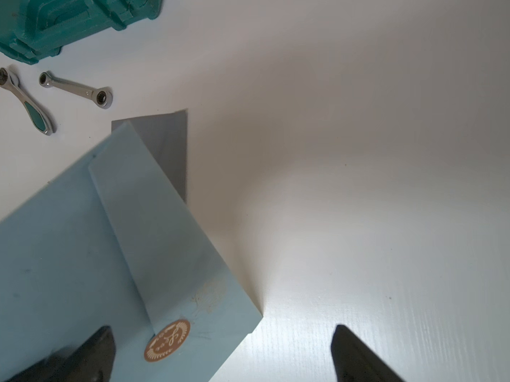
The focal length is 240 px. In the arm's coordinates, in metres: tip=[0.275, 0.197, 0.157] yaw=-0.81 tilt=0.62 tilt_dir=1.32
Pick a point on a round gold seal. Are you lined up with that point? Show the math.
Round gold seal: pixel (174, 338)
Where the gripper would land if lowered straight down: (275, 269)
Error right in the image ≈ -0.043 m
Error up in the image ≈ -0.021 m
Image right, in the arm's axes = (cos(yaw), sin(yaw)) = (cos(-0.81), sin(-0.81)) = (0.689, -0.724)
Image up, in the arm's axes = (-sin(yaw), cos(yaw)) = (0.724, 0.689)
Move = error right × image right + error up × image up = -0.043 × (0.689, -0.724) + (-0.021) × (0.724, 0.689) = (-0.045, 0.017) m
Goal = tip + move = (0.275, 0.197) + (-0.045, 0.017) = (0.230, 0.214) m
Distance to move = √((-0.045)² + 0.017²) = 0.048 m
Lined up (within 0.02 m)? 0.048 ≥ 0.02, so no
